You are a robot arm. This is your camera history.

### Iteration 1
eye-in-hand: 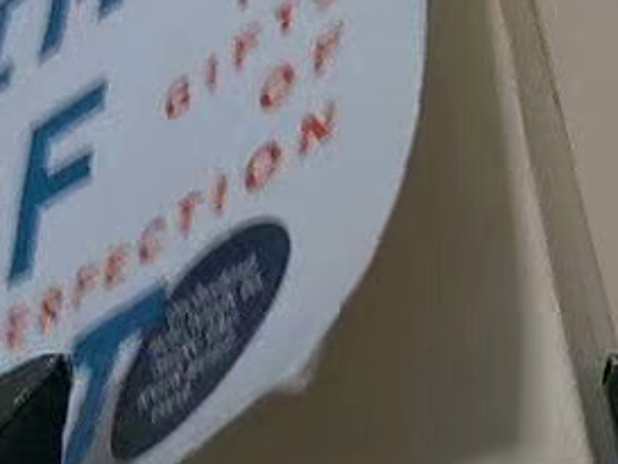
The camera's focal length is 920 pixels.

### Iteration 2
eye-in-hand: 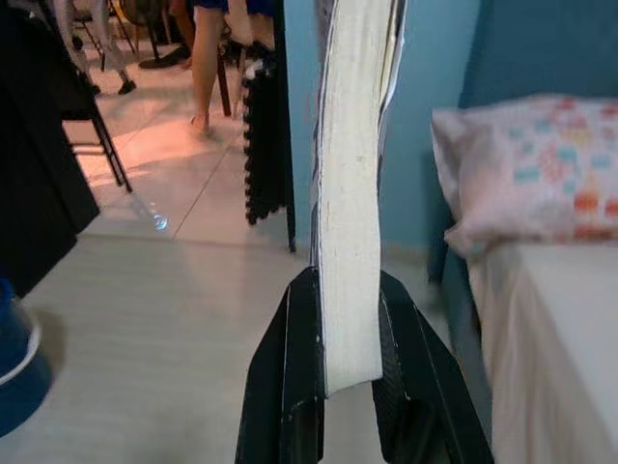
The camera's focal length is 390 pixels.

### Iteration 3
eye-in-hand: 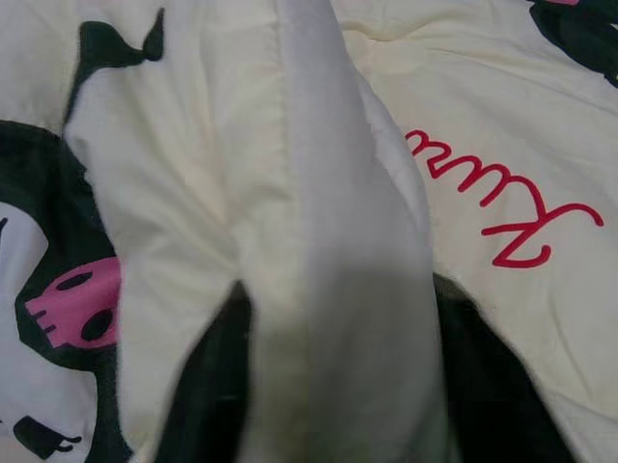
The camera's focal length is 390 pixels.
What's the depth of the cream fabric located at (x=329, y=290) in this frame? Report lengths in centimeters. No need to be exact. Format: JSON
{"estimate_cm": 7}
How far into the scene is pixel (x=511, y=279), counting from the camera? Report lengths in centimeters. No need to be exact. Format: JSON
{"estimate_cm": 15}
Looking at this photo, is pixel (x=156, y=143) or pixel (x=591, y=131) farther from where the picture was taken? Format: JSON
{"estimate": "pixel (x=591, y=131)"}
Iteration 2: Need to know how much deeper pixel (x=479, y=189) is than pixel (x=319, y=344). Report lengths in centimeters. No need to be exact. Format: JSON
{"estimate_cm": 60}
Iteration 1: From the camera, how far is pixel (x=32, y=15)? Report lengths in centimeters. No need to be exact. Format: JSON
{"estimate_cm": 21}
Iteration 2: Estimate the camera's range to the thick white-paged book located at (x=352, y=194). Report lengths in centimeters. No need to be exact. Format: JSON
{"estimate_cm": 8}
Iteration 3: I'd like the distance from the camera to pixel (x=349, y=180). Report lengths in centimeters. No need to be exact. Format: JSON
{"estimate_cm": 8}
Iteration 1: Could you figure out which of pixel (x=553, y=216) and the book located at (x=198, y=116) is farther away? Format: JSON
{"estimate": "book located at (x=198, y=116)"}
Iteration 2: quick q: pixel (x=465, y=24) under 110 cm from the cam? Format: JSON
{"estimate": true}
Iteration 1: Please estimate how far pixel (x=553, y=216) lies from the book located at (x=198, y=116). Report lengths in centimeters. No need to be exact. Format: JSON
{"estimate_cm": 6}
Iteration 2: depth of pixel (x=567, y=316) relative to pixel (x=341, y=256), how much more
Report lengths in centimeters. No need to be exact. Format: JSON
{"estimate_cm": 46}
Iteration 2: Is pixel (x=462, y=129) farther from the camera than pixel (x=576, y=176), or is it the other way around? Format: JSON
{"estimate": "pixel (x=462, y=129)"}
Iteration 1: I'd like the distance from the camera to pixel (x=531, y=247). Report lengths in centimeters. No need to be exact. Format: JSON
{"estimate_cm": 11}
